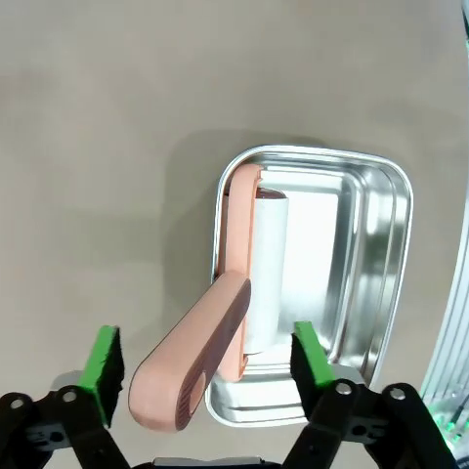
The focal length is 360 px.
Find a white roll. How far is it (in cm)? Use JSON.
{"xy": [271, 204], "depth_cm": 19.5}
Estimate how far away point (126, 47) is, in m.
0.211
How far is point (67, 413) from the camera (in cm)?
8.7
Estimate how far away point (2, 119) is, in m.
0.212
